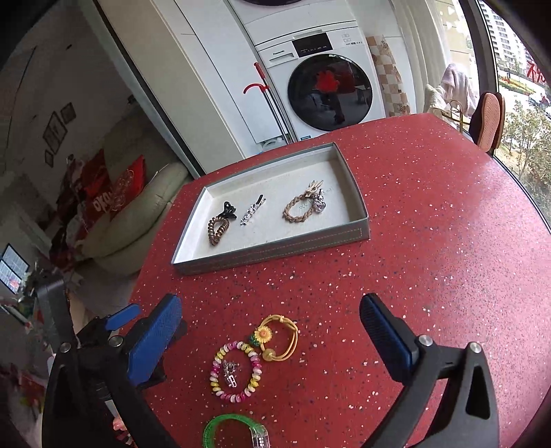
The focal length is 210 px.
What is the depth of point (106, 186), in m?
1.540
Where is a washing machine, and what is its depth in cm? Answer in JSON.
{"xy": [324, 75], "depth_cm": 89.0}
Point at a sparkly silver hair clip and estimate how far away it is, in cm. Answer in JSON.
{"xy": [261, 201], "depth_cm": 36.6}
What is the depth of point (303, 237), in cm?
24.0
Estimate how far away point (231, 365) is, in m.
0.199
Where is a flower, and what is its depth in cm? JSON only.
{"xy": [262, 333], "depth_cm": 20.9}
